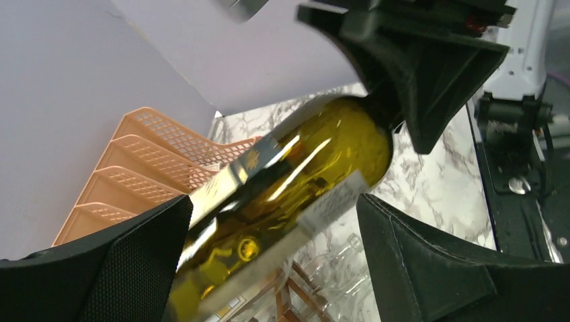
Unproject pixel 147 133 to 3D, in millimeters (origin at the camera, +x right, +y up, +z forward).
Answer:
(-351, 78, 725)

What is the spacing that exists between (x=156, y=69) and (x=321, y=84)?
1.574ft

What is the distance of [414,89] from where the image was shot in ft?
0.54

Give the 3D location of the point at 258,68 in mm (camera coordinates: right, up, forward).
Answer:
(-86, 280, 848)

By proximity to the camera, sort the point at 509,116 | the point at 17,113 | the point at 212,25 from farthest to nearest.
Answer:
the point at 212,25
the point at 17,113
the point at 509,116

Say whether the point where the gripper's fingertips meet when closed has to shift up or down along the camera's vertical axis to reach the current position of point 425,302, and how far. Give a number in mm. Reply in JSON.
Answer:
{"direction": "down", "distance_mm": 20}

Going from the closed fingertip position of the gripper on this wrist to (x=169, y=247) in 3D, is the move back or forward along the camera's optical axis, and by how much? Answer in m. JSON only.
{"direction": "back", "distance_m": 0.028}

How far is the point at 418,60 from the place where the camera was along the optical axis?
0.507 feet

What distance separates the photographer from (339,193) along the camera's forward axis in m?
0.18

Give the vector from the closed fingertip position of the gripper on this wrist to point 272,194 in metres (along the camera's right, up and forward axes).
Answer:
(-0.002, 0.001, 0.022)

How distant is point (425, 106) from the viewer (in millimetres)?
180

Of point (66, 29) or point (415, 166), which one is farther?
point (66, 29)

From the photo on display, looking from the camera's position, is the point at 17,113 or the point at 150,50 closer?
the point at 17,113

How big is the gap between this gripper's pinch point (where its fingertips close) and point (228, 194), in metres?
0.04

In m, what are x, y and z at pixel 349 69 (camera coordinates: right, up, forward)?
(0.170, 0.264, 0.805)

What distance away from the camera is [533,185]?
0.46 metres

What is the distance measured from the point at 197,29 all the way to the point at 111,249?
2.647ft

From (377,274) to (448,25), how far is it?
0.418ft

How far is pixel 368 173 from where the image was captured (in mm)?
179

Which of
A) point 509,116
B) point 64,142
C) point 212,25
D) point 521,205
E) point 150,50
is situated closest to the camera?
point 509,116

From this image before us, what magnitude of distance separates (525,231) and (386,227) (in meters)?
0.47

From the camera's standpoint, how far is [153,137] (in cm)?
73.9

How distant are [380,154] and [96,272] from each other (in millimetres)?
155

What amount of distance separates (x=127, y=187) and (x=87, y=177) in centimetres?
8.4

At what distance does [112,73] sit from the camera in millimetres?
708

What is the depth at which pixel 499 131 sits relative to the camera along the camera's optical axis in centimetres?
45.3

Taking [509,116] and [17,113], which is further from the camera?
[17,113]
